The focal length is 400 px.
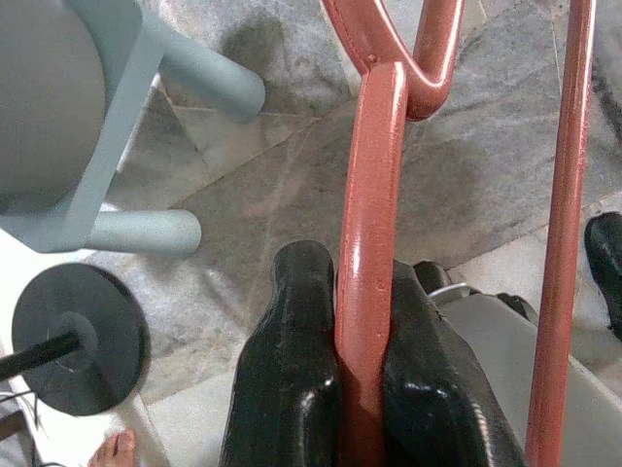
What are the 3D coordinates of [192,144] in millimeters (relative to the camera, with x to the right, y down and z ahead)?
(-213, -156, 691)

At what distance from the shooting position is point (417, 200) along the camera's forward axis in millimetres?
620

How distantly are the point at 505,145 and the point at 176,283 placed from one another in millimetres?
595

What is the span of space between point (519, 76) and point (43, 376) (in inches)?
39.30

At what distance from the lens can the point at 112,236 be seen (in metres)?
0.499

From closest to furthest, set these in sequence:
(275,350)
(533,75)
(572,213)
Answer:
(275,350), (572,213), (533,75)

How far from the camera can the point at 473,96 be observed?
59.4 centimetres

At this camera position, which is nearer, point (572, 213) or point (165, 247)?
point (572, 213)

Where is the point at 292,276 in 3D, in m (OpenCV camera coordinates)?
(-0.004, 0.008, 0.078)

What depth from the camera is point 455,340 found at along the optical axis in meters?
0.065

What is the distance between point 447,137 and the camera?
60.5 centimetres

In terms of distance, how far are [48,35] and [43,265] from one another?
23.63 inches

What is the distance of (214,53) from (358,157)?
1.794 ft

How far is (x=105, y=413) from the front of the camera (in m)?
0.779

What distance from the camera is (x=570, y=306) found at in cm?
11.7

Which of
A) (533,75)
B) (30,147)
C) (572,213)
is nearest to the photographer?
(572,213)

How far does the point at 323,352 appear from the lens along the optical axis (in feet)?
0.198

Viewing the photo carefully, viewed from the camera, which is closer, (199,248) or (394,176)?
(394,176)

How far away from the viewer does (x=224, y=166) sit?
2.236 feet

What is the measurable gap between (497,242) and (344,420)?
0.608m

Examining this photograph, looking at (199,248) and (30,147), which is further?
(199,248)

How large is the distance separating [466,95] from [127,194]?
604mm

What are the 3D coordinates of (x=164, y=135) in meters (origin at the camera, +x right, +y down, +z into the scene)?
(-0.266, -0.174, 0.701)
